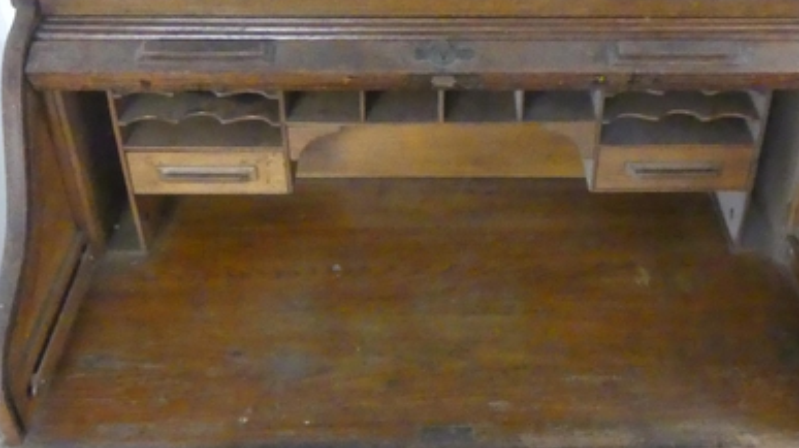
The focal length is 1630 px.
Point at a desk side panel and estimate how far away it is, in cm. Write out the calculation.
Pixel: (29, 248)
Edges: (13, 442), (34, 9)
Span in the image = √((34 − 13)² + (442 − 9)²) = 434 px
Real span ≈ 64.7 cm
Distance = focal length × real span / span in the image = 1630 × 64.7 / 434 = 243.0 cm
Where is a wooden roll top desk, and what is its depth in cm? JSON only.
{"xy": [438, 292], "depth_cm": 264.0}
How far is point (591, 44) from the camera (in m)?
2.436
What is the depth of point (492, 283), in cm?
266.1
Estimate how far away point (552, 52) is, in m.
2.425
